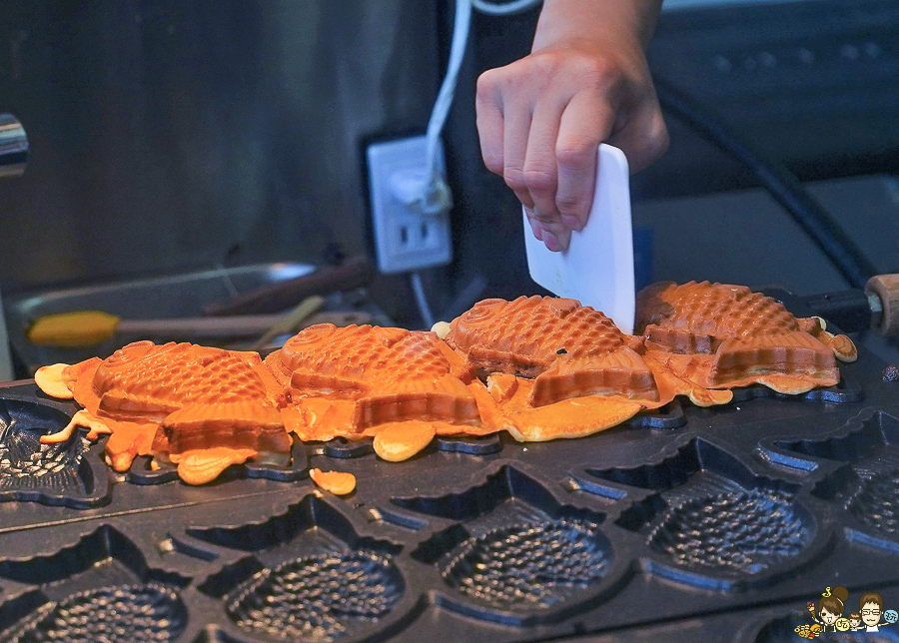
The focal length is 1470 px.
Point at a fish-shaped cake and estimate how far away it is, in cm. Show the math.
Position in the image: (180, 407)
Edge pixels: (62, 379), (282, 421)
Apparent size = sqrt((282 - 62)^2 + (421 - 379)^2) = 224 px
True size ≈ 11.8 cm
Depth = focal length * true size / apparent size = 1470 * 11.8 / 224 = 77.4 cm
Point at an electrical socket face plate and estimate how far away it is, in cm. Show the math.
Position in the image: (397, 217)
Edge pixels: (392, 141), (416, 270)
Apparent size = sqrt((416 - 392)^2 + (270 - 141)^2) = 131 px
True size ≈ 11.2 cm
Depth = focal length * true size / apparent size = 1470 * 11.2 / 131 = 125.7 cm
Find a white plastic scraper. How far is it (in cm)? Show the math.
Position in the image: (594, 248)
Edge pixels: (584, 304), (614, 148)
Apparent size = sqrt((614 - 584)^2 + (304 - 148)^2) = 159 px
True size ≈ 9.1 cm
Depth = focal length * true size / apparent size = 1470 * 9.1 / 159 = 84.1 cm
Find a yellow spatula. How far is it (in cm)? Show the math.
Position in the image: (172, 327)
Edge pixels: (26, 333), (322, 304)
Apparent size = sqrt((322 - 26)^2 + (333 - 304)^2) = 297 px
True size ≈ 22.1 cm
Depth = focal length * true size / apparent size = 1470 * 22.1 / 297 = 109.4 cm
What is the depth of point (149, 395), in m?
0.781
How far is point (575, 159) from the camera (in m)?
0.834
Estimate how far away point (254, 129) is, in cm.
119.7
